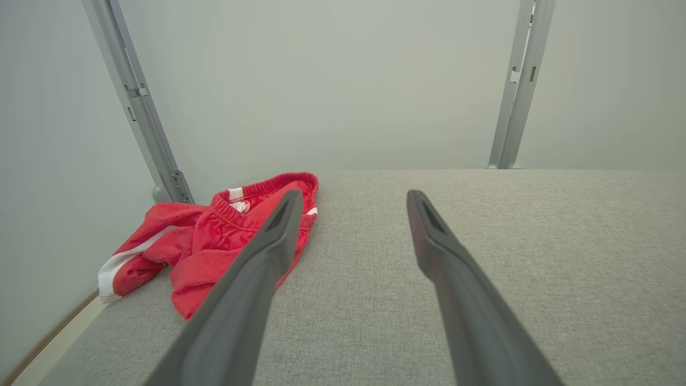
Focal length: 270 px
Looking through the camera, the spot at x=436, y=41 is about six hundred five millimetres away.
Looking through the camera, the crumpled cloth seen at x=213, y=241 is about two hundred sixty-four millimetres away.
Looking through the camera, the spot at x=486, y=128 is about six hundred ninety-seven millimetres away.
